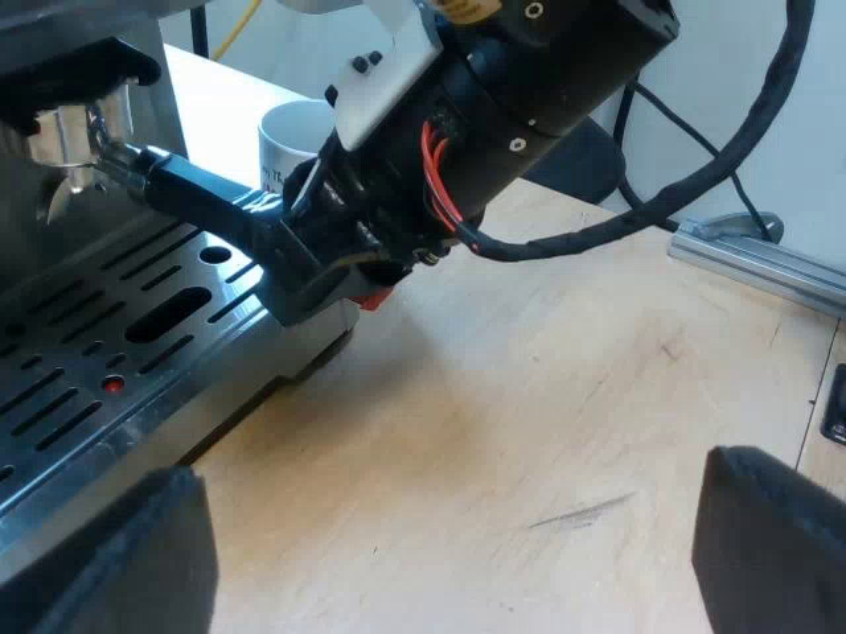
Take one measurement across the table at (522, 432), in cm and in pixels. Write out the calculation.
True span ≈ 34.6 cm
Edges: (233, 432), (804, 432)
Apparent span = 804 − 233 = 571 px
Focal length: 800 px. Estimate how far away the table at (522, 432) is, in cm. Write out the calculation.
Distance = focal length × true span ÷ apparent span = 800 × 34.6 ÷ 571 = 48.5 cm
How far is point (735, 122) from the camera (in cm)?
135.0
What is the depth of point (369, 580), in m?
0.391
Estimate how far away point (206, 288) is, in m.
0.456
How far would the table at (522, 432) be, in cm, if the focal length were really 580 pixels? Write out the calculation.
Distance = focal length × true span ÷ apparent span = 580 × 34.6 ÷ 571 = 35.1 cm
